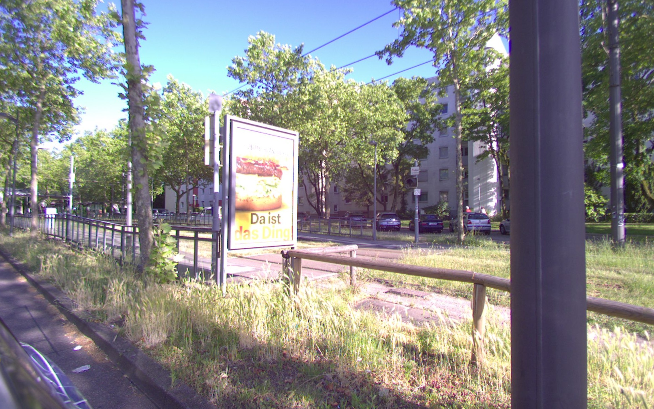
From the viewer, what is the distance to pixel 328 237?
57.6 ft

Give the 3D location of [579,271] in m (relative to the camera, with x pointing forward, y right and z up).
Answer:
(7.89, 5.97, -1.53)

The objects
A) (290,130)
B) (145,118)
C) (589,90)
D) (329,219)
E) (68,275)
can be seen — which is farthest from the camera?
(329,219)

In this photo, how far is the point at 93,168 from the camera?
1840 inches

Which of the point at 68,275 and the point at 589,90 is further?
the point at 68,275

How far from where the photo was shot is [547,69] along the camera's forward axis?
1.62m

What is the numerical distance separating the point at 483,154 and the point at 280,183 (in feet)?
106

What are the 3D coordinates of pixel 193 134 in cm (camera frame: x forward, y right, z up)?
(2823, -1066, 558)

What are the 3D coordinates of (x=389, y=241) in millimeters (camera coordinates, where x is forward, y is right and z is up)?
(15565, 3109, -1695)

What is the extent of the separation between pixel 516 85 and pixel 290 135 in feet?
14.4

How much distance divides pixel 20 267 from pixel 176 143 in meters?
26.8

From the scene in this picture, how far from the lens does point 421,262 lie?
848cm

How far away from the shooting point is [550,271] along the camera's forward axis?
7627mm

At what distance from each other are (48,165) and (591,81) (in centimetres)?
8096

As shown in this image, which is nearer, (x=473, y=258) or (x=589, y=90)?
(x=589, y=90)

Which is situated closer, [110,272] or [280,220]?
[280,220]

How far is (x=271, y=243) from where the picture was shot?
5.47 metres

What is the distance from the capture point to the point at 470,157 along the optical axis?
38.1 m

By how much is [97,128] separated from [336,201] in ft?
117

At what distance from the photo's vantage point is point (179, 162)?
1297 inches

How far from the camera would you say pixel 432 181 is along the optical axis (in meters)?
44.6

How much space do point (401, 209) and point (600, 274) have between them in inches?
1489

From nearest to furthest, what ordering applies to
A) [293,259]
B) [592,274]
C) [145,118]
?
[145,118]
[592,274]
[293,259]
